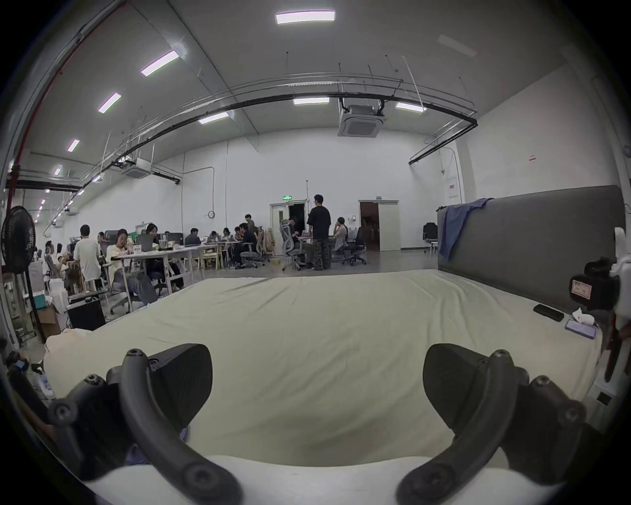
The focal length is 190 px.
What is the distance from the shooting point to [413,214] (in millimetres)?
7169

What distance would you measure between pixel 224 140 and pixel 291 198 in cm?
429.8

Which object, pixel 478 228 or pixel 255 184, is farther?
pixel 255 184

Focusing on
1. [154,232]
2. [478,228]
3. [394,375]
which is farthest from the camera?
[154,232]

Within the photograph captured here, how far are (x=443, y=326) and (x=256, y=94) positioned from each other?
6.61m

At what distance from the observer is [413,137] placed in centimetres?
669.7

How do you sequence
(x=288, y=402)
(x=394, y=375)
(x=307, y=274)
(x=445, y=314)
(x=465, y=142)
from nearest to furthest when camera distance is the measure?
(x=288, y=402) < (x=394, y=375) < (x=445, y=314) < (x=307, y=274) < (x=465, y=142)

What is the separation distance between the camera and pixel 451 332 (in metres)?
0.47

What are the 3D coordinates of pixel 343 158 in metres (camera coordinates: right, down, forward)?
(1.143, -3.845, 6.959)

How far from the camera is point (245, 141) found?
22.562 ft

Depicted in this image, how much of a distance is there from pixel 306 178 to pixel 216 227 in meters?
4.34

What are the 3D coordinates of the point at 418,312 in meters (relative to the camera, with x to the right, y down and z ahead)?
(0.417, 0.241, 0.662)

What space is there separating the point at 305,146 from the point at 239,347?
7935 millimetres

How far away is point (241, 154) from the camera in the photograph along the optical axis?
6.95m

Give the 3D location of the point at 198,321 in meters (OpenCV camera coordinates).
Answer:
(-0.495, 0.286, 0.655)

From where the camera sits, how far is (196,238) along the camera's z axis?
459.7cm

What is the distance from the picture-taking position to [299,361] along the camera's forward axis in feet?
1.45

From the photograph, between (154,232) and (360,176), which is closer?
(154,232)

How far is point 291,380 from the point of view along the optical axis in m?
0.37

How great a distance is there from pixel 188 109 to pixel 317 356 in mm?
5628

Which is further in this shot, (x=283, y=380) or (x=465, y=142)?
(x=465, y=142)

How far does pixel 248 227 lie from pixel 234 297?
14.847 ft

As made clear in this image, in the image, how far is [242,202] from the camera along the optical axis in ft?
23.62
